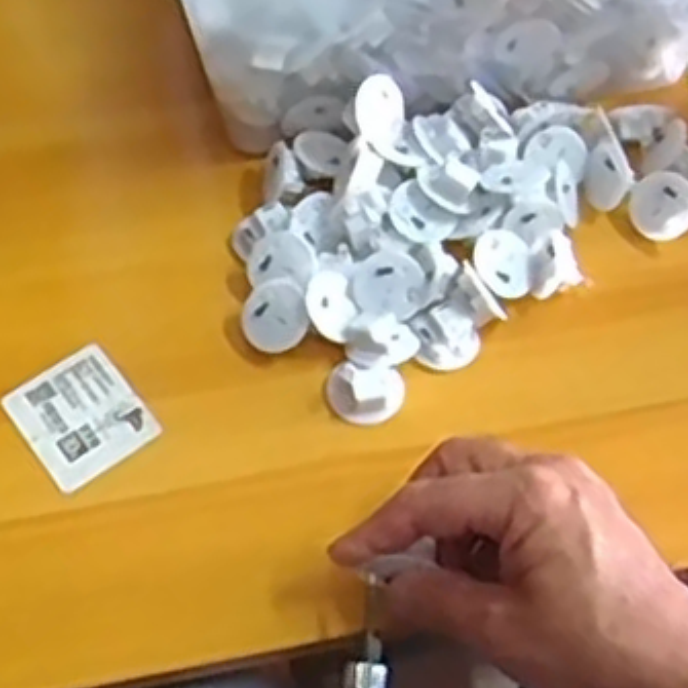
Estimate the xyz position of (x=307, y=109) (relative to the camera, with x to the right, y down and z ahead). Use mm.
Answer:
(-19, -118, 610)

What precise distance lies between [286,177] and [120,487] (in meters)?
0.169

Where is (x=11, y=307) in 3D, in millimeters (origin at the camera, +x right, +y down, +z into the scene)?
(-156, -18, 585)

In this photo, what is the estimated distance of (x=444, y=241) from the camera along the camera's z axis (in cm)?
57.3

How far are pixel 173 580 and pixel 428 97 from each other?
267 millimetres

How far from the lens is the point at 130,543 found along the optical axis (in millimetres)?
522

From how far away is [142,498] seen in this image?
20.95 inches

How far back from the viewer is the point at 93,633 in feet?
1.656

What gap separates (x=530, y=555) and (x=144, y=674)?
0.166 m

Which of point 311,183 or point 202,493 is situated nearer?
point 202,493

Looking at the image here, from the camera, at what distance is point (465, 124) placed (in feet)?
1.952

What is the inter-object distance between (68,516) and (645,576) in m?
0.240

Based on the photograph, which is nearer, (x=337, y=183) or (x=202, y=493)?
(x=202, y=493)

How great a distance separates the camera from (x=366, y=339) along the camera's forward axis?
0.553 m

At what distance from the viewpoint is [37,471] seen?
540 mm

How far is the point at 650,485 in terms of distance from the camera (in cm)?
53.8

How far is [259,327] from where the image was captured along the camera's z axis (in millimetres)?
561

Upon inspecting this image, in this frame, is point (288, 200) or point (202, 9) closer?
point (202, 9)

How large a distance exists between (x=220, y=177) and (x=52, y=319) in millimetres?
109

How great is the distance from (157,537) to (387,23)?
0.825 ft

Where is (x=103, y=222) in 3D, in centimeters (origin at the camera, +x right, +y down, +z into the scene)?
(-11.8, -6.0, 60.8)
